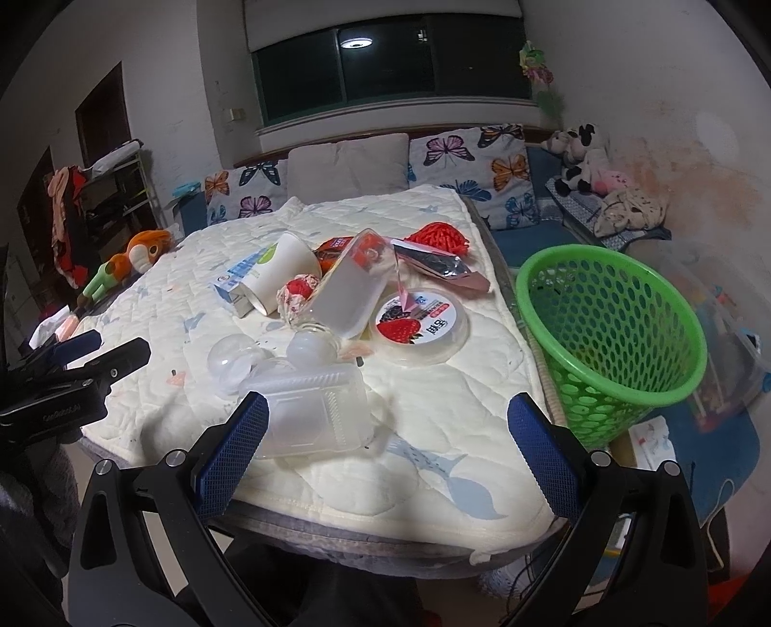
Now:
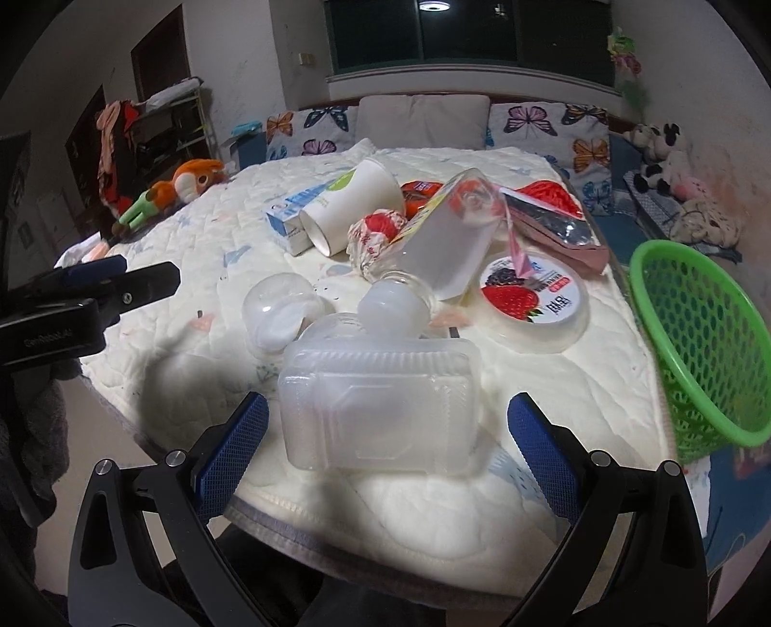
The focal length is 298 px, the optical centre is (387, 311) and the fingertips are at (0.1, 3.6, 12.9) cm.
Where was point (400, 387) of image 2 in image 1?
[306, 396]
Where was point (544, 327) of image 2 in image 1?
[426, 345]
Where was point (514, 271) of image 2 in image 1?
[401, 307]
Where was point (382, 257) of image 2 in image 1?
[301, 313]
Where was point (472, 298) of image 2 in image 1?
[371, 333]
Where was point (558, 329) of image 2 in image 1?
[440, 345]
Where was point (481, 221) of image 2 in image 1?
[378, 271]
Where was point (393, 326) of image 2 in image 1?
[308, 362]
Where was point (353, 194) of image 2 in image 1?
[277, 265]
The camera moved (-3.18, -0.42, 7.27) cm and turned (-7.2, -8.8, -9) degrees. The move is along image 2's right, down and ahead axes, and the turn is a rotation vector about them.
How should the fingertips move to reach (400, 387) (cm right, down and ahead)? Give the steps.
Same point in image 1: (306, 396)
Lens distortion: too large to triangulate
Estimated depth ≈ 10.6 cm
Right of the camera = (x - centre x) × depth / focal length = (400 - 387) × 10.6 / 298 = 0.5 cm
Down from the camera = (y - centre y) × depth / focal length = (387 - 311) × 10.6 / 298 = 2.7 cm
From the fingertips = (right, down, depth) - fingertips = (0.5, 2.7, 10.6) - (0.1, 3.6, 12.9) = (0.4, -0.9, -2.3) cm
Between the fingers? maybe
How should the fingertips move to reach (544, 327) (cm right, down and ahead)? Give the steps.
Same point in image 1: (426, 345)
Lens distortion: too large to triangulate
Estimated depth ≈ 16.3 cm
Right of the camera ≈ 9.5 cm
Down from the camera ≈ 1.0 cm
From the fingertips = (right, down, depth) - fingertips = (9.5, 1.0, 16.3) - (0.1, 3.6, 12.9) = (9.4, -2.6, 3.4) cm
Between the fingers? no
